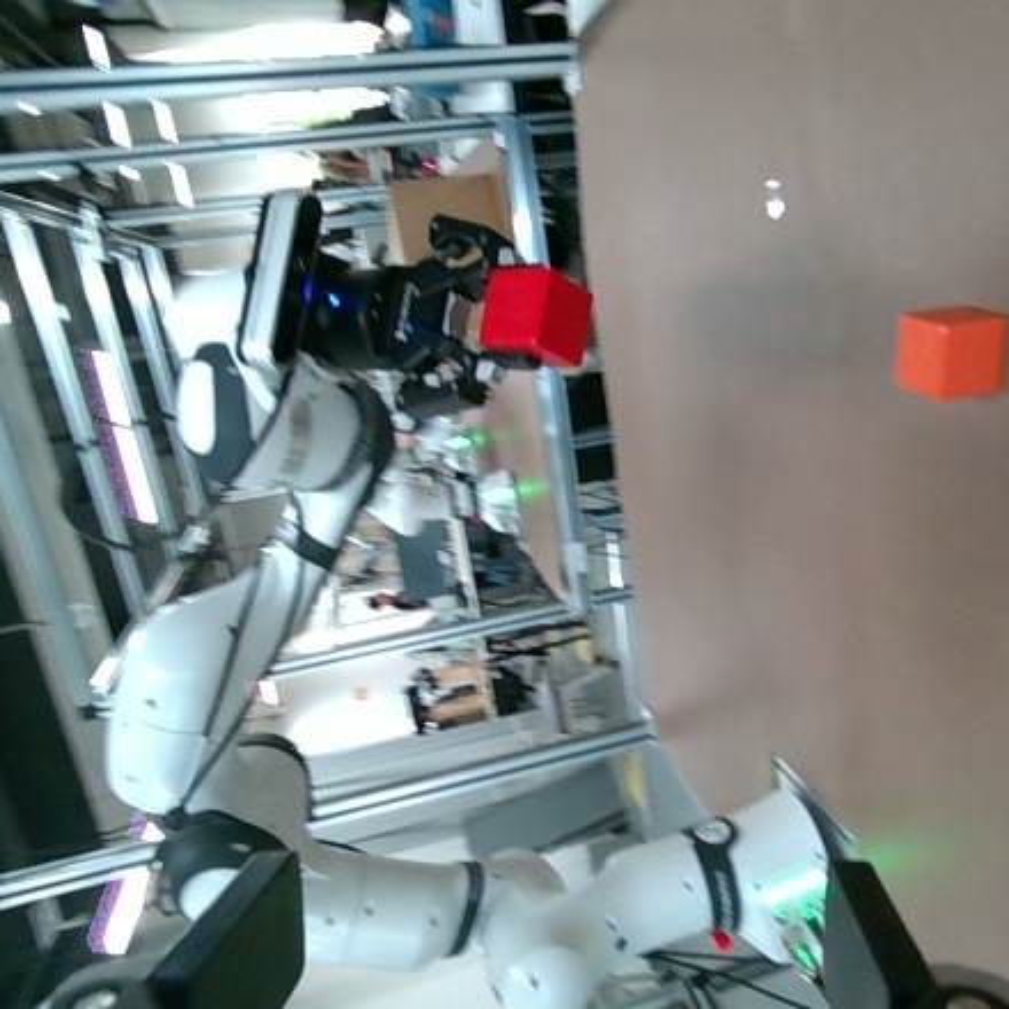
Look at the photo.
Query: To pick up the red block at <540, 310>, how wide is it across?
A. 7cm
B. 12cm
Result: A
